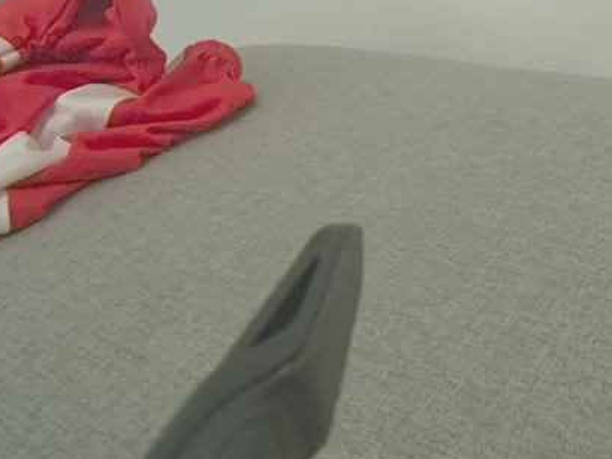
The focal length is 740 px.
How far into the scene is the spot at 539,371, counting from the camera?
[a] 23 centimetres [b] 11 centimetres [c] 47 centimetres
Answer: a
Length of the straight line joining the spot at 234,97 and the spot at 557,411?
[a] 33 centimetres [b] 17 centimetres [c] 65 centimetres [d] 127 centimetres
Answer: a
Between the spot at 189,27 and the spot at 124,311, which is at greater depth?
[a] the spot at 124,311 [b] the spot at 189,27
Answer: b
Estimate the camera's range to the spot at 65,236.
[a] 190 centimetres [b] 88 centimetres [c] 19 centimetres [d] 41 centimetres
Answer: d
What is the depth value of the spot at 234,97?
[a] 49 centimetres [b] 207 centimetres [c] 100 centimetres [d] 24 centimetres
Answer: a
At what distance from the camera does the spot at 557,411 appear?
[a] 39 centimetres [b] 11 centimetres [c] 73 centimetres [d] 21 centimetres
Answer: d
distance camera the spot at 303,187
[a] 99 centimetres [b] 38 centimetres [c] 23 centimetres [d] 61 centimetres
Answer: b
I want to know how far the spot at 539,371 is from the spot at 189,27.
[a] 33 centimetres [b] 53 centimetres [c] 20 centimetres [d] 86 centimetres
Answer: d
